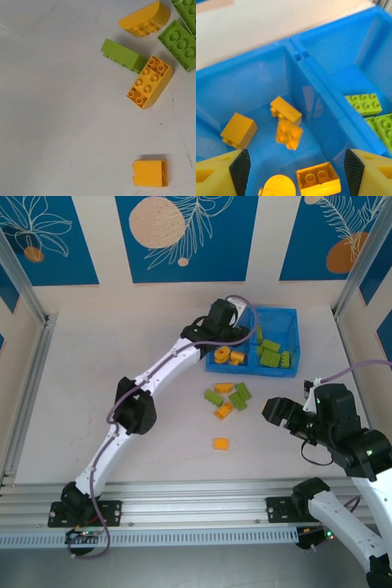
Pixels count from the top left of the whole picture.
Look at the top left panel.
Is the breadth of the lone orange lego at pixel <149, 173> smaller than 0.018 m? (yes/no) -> No.
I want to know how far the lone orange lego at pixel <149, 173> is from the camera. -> Estimated at 0.344 m.
